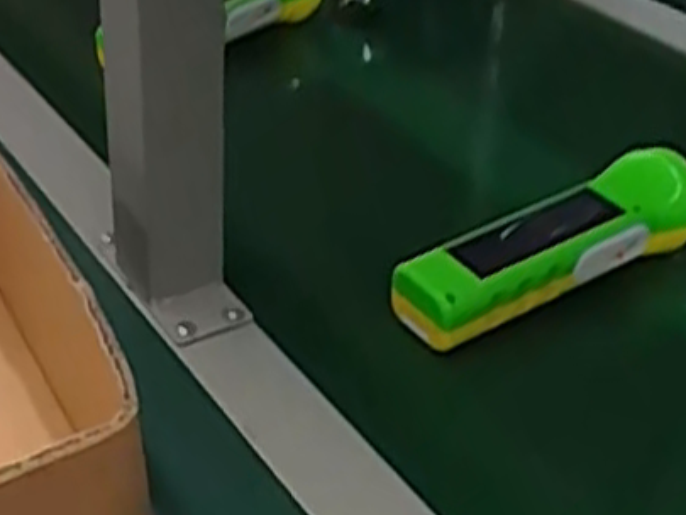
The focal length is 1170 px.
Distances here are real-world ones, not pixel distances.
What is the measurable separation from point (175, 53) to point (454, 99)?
551 millimetres

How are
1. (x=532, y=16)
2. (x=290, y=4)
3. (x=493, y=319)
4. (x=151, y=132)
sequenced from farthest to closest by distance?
(x=532, y=16) → (x=290, y=4) → (x=493, y=319) → (x=151, y=132)

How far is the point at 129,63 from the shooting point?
1.567 feet

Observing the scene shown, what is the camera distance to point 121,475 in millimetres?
372

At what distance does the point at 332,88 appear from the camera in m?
0.868

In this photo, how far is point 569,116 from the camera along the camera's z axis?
97.5 cm

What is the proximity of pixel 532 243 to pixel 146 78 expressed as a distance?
20.3 cm

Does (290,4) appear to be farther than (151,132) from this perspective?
Yes

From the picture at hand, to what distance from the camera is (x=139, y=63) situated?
0.479m

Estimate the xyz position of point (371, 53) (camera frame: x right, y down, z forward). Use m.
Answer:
(0.021, -0.153, 0.872)

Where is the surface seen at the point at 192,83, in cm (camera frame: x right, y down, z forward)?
(-6.3, -7.2, 48.2)

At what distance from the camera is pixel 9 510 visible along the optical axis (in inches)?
13.95

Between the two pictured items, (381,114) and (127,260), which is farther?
(381,114)

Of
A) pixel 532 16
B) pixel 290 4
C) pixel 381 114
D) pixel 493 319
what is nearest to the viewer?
pixel 493 319

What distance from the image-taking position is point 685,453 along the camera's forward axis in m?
1.025

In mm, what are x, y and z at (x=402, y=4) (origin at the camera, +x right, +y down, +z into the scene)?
(45, -192, 886)

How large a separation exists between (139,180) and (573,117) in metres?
0.547

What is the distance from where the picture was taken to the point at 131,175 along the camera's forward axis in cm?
51.2

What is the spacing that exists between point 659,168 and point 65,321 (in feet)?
1.024

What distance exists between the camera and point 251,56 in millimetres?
815

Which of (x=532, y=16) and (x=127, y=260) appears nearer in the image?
(x=127, y=260)

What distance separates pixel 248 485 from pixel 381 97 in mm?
515

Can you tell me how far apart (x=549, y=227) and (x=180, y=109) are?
0.195 m
